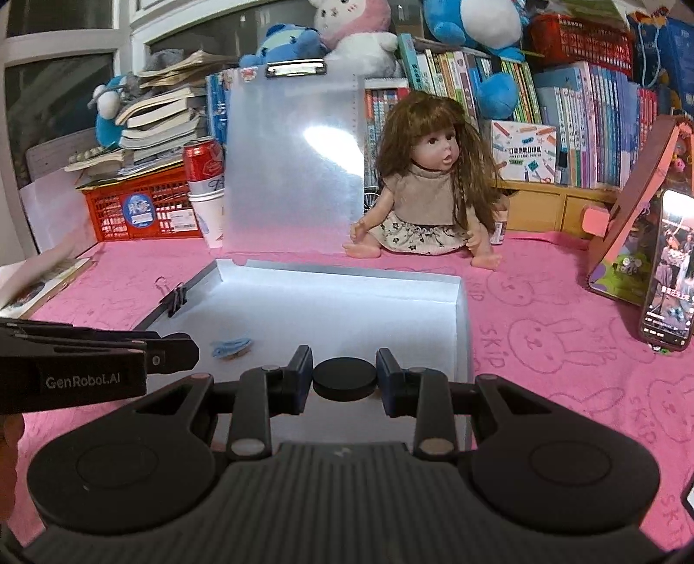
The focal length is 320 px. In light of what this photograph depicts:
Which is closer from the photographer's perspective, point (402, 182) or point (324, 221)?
point (402, 182)

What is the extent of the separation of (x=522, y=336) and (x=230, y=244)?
0.430 metres

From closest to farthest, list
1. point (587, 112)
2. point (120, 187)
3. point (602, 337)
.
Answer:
1. point (602, 337)
2. point (587, 112)
3. point (120, 187)

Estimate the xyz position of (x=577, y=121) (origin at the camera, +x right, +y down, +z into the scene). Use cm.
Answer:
(39.3, -26.0, 39.0)

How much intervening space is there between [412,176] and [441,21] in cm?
29.9

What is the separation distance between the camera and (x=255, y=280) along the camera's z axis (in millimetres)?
391

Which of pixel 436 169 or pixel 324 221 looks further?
pixel 324 221

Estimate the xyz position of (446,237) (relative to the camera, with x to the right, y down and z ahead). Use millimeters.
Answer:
(150, -56, 452)

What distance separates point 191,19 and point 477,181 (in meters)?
0.806

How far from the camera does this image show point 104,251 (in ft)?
1.875

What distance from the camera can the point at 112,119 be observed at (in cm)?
51.5

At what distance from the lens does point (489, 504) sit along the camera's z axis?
3.9 centimetres

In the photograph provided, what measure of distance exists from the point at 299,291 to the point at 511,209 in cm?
36.7

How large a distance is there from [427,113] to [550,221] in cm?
28.9

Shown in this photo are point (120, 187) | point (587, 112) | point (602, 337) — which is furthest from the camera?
point (120, 187)

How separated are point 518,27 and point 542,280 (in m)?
0.475

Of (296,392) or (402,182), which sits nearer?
(296,392)

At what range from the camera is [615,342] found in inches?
9.80

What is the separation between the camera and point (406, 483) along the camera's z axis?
46 mm

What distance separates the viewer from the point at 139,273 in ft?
1.517

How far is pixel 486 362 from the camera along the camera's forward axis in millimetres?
261

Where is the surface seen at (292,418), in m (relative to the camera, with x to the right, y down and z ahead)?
(-0.038, 0.107, 0.224)

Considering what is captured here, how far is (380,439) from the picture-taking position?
0.204 meters
